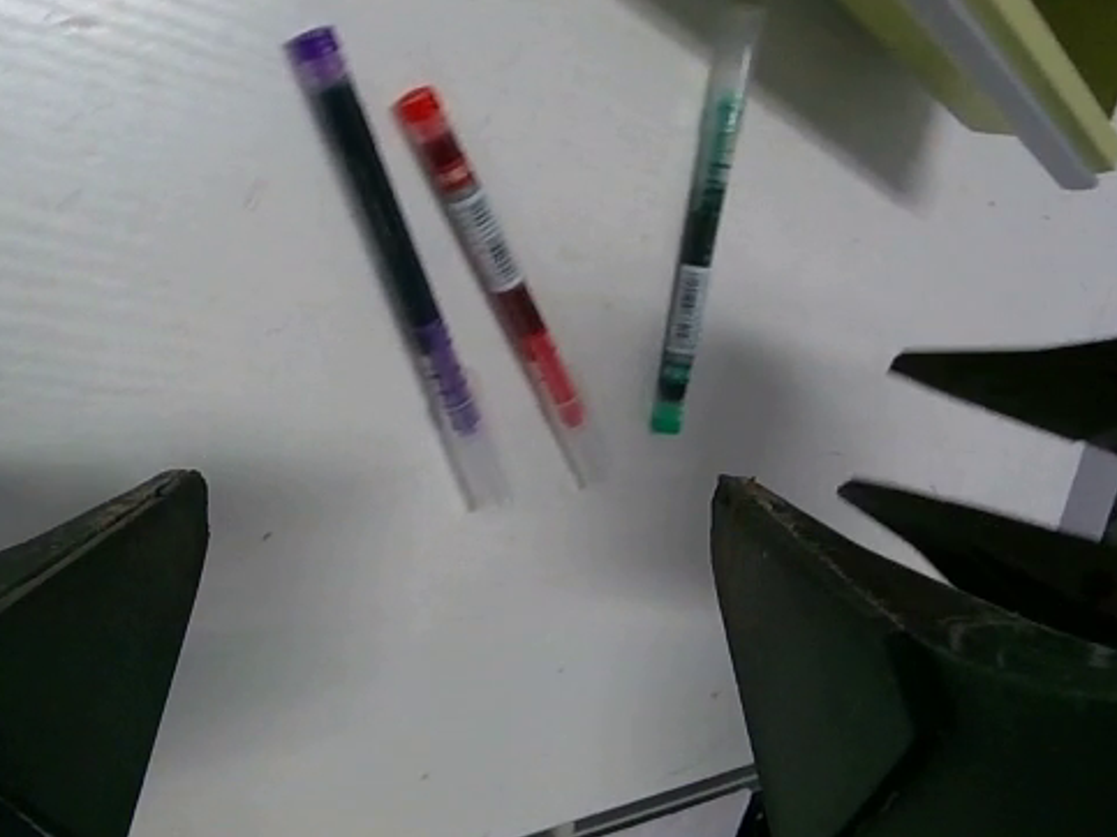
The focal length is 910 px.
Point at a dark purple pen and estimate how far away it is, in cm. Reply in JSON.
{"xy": [315, 54], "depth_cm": 20.1}
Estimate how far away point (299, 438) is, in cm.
23.0
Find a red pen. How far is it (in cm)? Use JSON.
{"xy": [419, 107], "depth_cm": 22.0}
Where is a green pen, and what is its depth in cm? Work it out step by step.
Position in the image: (743, 26)
Endpoints: (659, 433), (745, 7)
Apparent span = √((745 - 659)² + (433 - 7)²) = 435 px
True span ≈ 14.3 cm
Depth = focal length · true span / apparent span = 910 · 14.3 / 435 = 29.9 cm
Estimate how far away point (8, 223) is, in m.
0.176
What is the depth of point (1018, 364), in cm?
26.6
